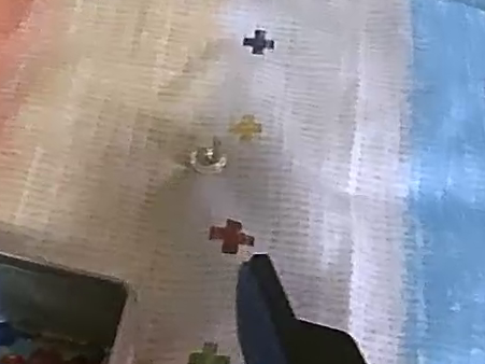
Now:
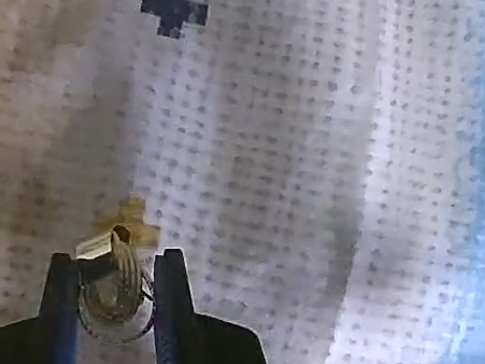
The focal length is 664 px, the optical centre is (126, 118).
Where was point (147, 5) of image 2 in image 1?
[246, 42]
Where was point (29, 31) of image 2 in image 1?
[191, 54]
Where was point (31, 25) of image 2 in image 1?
[192, 51]
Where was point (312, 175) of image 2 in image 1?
[329, 107]
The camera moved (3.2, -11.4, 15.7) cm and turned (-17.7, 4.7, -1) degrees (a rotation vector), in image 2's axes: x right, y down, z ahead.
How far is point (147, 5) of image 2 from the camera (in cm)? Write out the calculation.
In image 1: (246, 42)
Lens distortion: small
With the camera's turn undone = (246, 42) rotated by (17.7, -4.7, 1) degrees = (201, -177)
Parallax in y = -177 - 5 = -182 px
Pixels from centre = -177 - 118 = -295 px
Depth = (focal length * move down - pixels from centre * move ahead) / parallax = (664 * (-11.4) - (-295) * 15.7) / (-182) = (-7569.6 - (-4631.5)) / (-182) = -2938.1 / (-182) = 16.1 cm
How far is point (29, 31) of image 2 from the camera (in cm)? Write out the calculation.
In image 1: (191, 54)
Lens distortion: small
With the camera's turn undone = (191, 54) rotated by (17.7, -4.7, 1) degrees = (142, -165)
Parallax in y = -165 - 31 = -196 px
Pixels from centre = -165 - 118 = -283 px
Depth = (focal length * move down - pixels from centre * move ahead) / parallax = (664 * (-11.4) - (-283) * 15.7) / (-196) = (-7569.6 - (-4443.1)) / (-196) = -3126.5 / (-196) = 16.0 cm
